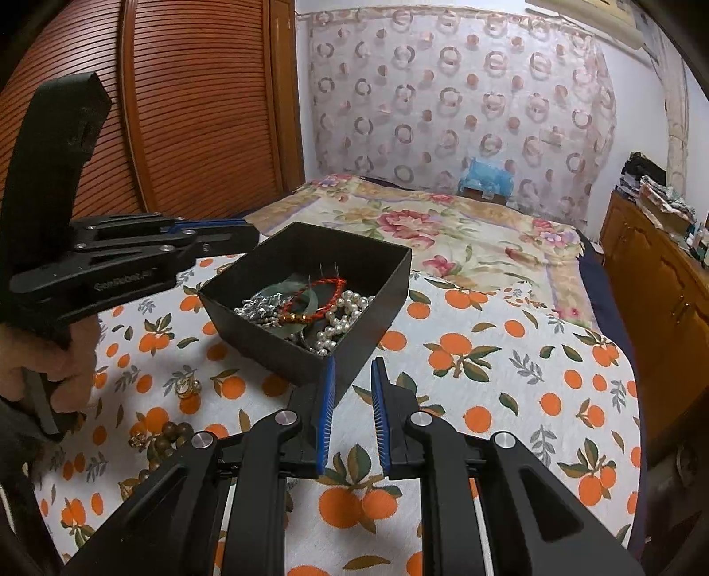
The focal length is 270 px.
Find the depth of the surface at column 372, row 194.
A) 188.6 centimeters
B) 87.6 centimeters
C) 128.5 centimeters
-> C
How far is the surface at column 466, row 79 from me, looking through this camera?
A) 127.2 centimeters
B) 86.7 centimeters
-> A
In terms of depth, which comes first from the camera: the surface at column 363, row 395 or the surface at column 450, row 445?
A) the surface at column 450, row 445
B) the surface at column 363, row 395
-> A
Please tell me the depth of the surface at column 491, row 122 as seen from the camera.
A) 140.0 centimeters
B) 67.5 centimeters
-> A
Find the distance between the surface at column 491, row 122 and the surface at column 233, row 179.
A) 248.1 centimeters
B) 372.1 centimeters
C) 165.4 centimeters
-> C
